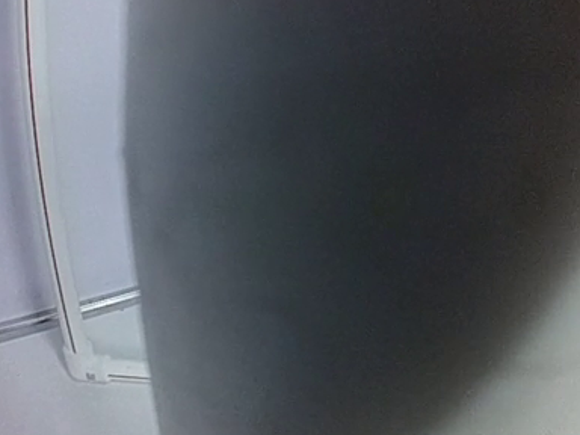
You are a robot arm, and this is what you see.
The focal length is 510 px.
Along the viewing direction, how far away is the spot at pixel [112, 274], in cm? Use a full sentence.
From where the picture was taken, the spot at pixel [112, 274] is about 64.4 cm away.
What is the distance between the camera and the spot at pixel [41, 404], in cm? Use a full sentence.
Relative to the camera, the spot at pixel [41, 404] sits at a depth of 48.8 cm.
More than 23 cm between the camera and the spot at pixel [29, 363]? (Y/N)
Y
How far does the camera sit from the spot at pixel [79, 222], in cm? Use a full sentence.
The z-distance from the camera to the spot at pixel [79, 222] is 60.2 cm.
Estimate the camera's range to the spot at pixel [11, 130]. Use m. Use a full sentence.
The spot at pixel [11, 130] has a depth from the camera of 0.485 m.
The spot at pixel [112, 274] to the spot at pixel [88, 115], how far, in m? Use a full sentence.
The segment joining the spot at pixel [112, 274] and the spot at pixel [88, 115] has a length of 0.218 m.
